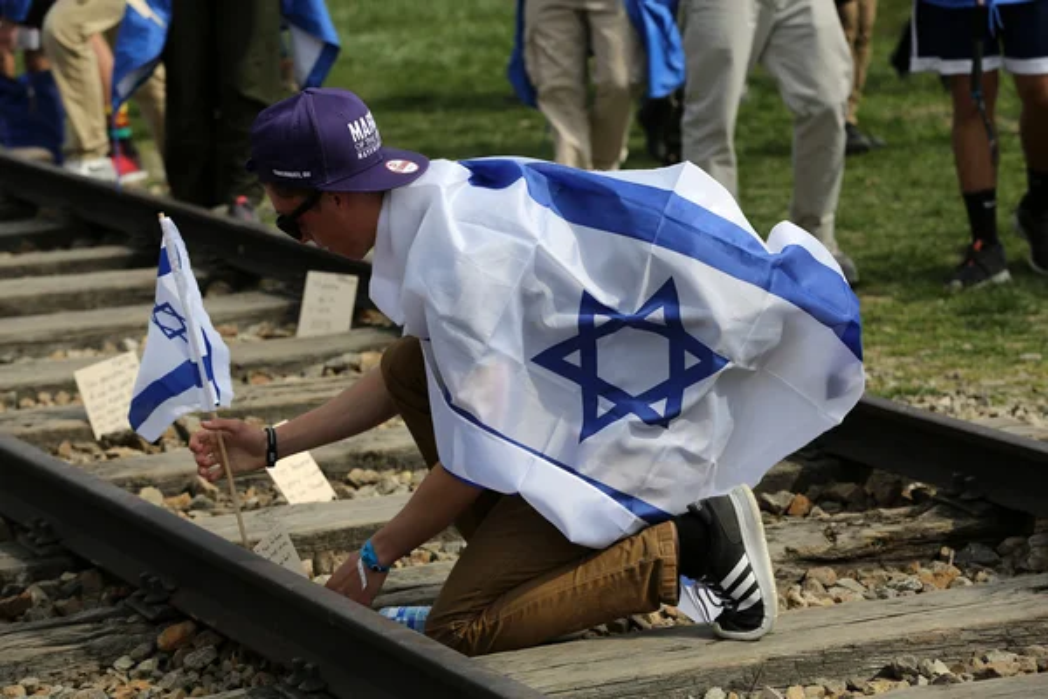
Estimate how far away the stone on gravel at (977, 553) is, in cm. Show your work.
Edge pixels: (955, 553), (999, 558)
Actual span ≈ 10.4 cm
Span in pixels = √((999 − 955)² + (558 − 553)²) = 44 px
Focal length ≈ 4060 px
Distance = focal length × actual span ÷ span in pixels = 4060 × 10.4 ÷ 44 = 959.6 cm
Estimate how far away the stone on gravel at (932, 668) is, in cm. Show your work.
Edge pixels: (918, 667), (950, 669)
Actual span ≈ 6.3 cm
Span in pixels = √((950 − 918)² + (669 − 667)²) = 32 px
Distance = focal length × actual span ÷ span in pixels = 4060 × 6.3 ÷ 32 = 799.3 cm
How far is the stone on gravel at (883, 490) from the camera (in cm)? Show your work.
Edge pixels: (864, 487), (903, 487)
Actual span ≈ 10.0 cm
Span in pixels = 903 − 864 = 39 px
Distance = focal length × actual span ÷ span in pixels = 4060 × 10.0 ÷ 39 = 1041.0 cm
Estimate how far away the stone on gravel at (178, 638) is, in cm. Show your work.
Edge pixels: (157, 649), (194, 623)
Actual span ≈ 9.6 cm
Span in pixels = √((194 − 157)² + (649 − 623)²) = 45 px
Distance = focal length × actual span ÷ span in pixels = 4060 × 9.6 ÷ 45 = 866.1 cm
